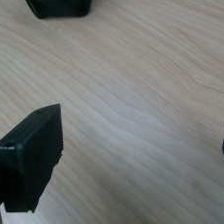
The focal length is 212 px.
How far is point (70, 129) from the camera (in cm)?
14.6
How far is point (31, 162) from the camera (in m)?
0.070
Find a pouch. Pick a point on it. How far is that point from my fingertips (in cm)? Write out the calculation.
Where the fingertips would meet: pixel (138, 119), depth ~ 11.2 cm
Pouch: pixel (57, 3), depth ~ 20.6 cm
Forward = object depth - fingertip depth = 20.6 - 11.2 = 9.4 cm
Right of the fingertips ~ -7.2 cm
Down from the fingertips ~ -10.9 cm
Distance = sqrt(forward**2 + right**2 + down**2) = sqrt(9.4**2 + (-7.2)**2 + (-10.9)**2) = 16.1 cm
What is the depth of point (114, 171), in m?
0.128
